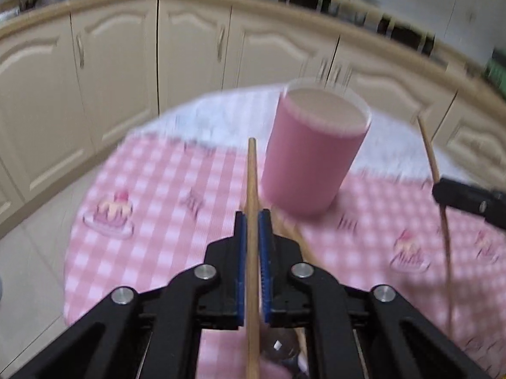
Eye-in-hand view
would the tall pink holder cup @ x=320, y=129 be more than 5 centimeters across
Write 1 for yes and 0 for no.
1

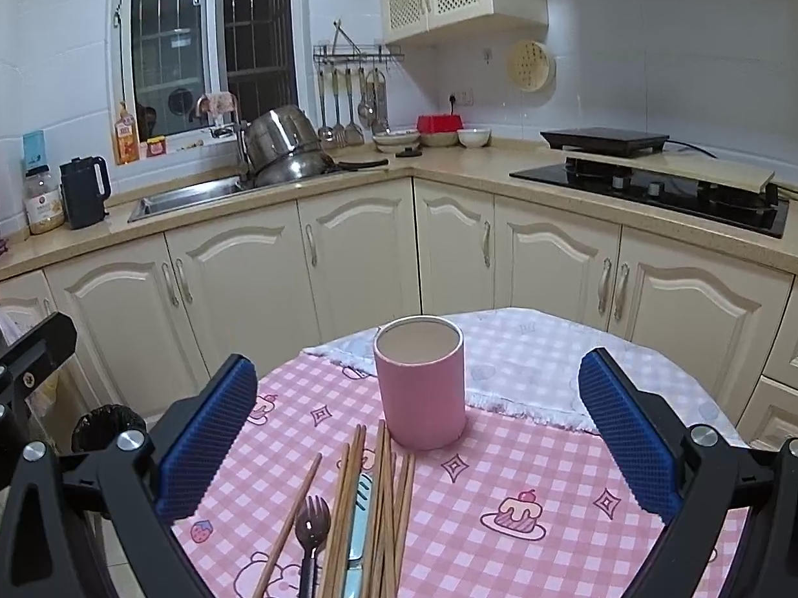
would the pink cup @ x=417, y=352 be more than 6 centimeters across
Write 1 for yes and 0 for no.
1

